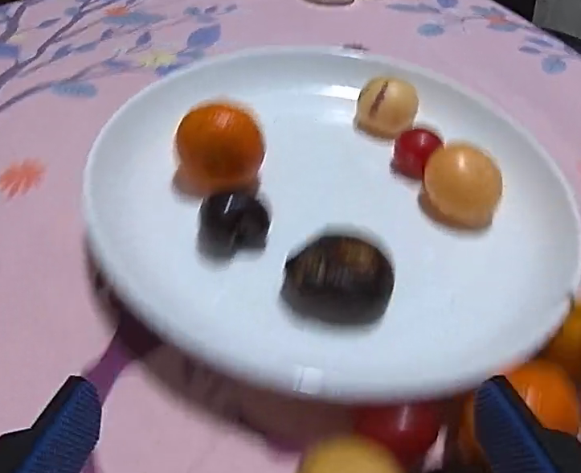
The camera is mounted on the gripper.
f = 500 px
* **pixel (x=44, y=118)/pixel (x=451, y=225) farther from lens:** Pixel (x=44, y=118).
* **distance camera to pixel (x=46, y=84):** 36cm.
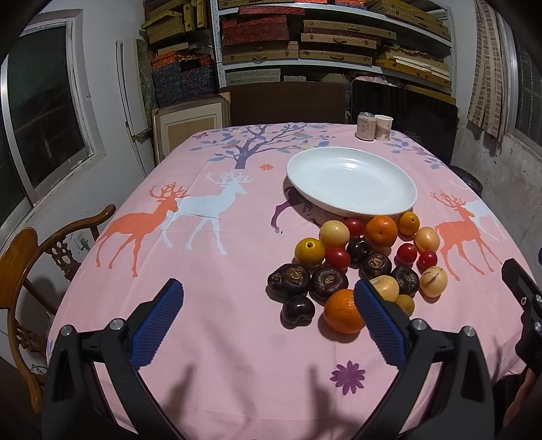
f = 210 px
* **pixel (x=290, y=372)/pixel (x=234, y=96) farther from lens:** Pixel (x=234, y=96).
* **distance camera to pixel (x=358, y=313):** 16cm.
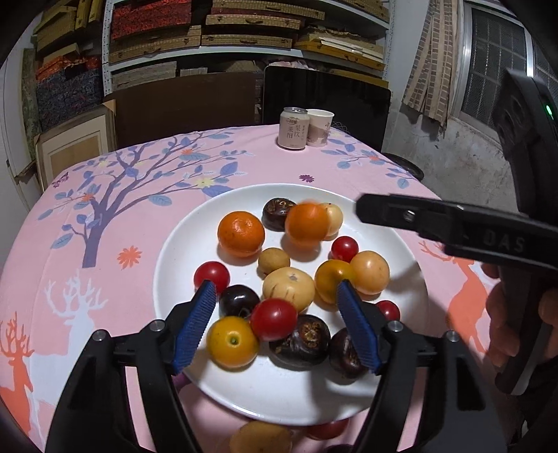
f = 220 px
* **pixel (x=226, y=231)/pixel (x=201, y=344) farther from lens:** Pixel (x=226, y=231).
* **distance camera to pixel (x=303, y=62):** 108cm.
